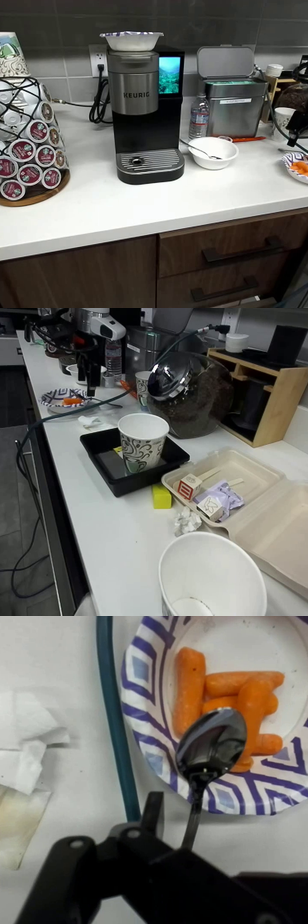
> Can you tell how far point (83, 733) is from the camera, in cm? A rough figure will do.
20 centimeters
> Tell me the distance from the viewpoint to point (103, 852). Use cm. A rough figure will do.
11 centimeters
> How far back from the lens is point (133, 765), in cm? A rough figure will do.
21 centimeters
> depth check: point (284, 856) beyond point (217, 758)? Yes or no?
yes
